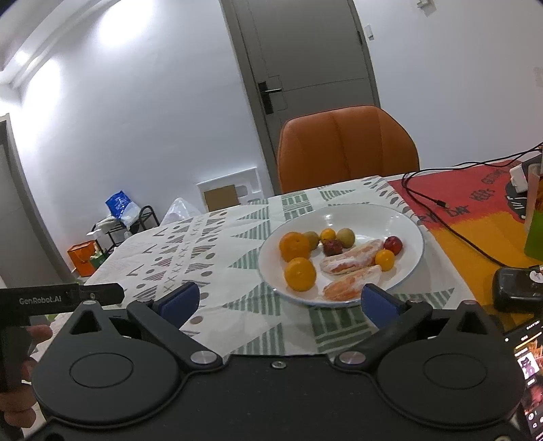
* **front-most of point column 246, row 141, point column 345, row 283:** point column 345, row 283
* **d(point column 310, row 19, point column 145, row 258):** 5.7 ft
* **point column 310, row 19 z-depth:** 4.2 ft
